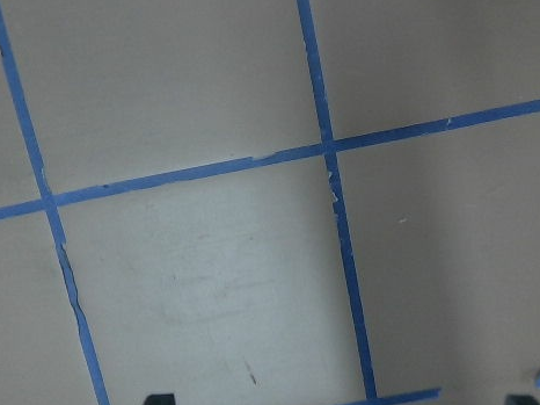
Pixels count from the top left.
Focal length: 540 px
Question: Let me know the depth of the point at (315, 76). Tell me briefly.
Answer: It's about 442 millimeters away.

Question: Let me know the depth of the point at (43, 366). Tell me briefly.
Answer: It's about 493 millimeters away.

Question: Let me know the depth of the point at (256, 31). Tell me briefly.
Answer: It's about 438 millimeters away.

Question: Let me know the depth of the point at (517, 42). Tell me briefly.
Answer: It's about 431 millimeters away.

